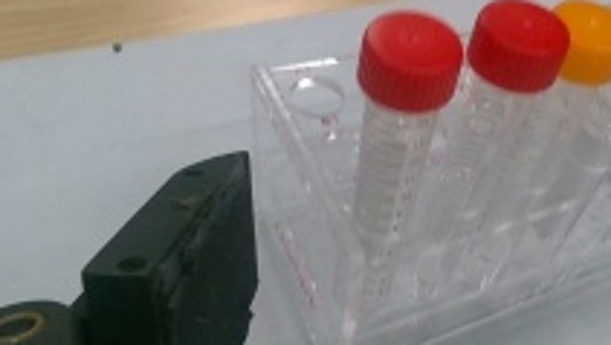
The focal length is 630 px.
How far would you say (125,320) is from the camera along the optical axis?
0.227 ft

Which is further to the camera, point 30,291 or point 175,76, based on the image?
point 175,76

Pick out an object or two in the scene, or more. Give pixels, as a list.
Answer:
- clear rack [461, 273]

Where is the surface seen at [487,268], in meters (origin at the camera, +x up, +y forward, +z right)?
(-0.032, 0.205, 0.062)

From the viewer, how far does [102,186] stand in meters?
0.26

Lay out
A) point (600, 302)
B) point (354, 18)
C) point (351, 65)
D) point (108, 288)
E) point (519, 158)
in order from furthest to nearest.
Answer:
point (354, 18), point (600, 302), point (351, 65), point (519, 158), point (108, 288)

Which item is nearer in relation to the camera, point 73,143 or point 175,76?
point 73,143

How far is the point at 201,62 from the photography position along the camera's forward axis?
1.035 ft

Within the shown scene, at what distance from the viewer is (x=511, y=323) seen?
0.736 feet

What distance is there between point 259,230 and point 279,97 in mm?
74

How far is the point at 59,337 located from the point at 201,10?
333 mm

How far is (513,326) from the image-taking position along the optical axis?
0.22 meters

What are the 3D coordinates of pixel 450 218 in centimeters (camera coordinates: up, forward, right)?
(-1.3, 16.9, 4.0)

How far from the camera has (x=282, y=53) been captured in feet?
1.05

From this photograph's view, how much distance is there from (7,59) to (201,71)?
105 mm

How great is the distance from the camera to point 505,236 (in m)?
0.19

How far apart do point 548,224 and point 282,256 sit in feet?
0.33

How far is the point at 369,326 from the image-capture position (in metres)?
0.21
